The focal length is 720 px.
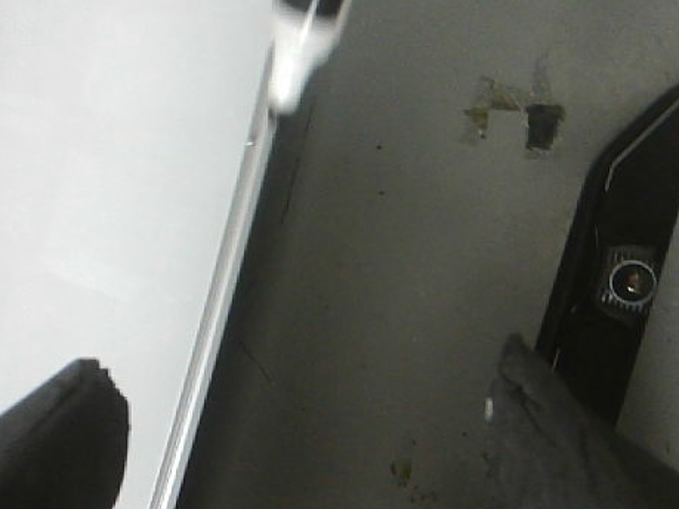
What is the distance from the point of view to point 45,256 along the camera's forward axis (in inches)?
13.29

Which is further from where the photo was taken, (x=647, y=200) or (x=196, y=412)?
(x=647, y=200)

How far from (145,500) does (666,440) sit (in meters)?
0.520

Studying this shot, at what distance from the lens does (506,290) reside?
103.0cm

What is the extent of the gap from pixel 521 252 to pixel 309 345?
0.333 metres

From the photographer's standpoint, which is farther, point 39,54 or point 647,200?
point 647,200

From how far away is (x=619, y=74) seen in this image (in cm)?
100.5

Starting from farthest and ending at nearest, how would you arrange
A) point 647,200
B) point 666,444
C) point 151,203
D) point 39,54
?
point 647,200 → point 666,444 → point 151,203 → point 39,54

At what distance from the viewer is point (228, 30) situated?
39.0cm

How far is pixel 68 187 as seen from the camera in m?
0.339

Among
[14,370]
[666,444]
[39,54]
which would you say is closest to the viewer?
[39,54]

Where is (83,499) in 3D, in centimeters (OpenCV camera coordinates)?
(-3.5, 3.4, 9.9)

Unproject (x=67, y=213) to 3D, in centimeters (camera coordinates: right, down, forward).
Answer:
(-13.0, -1.9, 34.1)

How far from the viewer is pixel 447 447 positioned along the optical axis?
1.043 m

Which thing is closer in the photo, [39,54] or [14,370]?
[39,54]

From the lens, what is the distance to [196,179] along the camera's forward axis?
1.291 feet

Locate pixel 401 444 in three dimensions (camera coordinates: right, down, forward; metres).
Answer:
(0.089, 0.274, 1.056)

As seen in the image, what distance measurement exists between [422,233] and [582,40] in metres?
0.340

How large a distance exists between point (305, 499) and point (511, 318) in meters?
0.401

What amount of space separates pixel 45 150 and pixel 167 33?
8.7 cm

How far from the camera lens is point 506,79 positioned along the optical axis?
3.394 feet

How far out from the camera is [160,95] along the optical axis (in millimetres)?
366

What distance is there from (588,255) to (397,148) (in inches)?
12.04
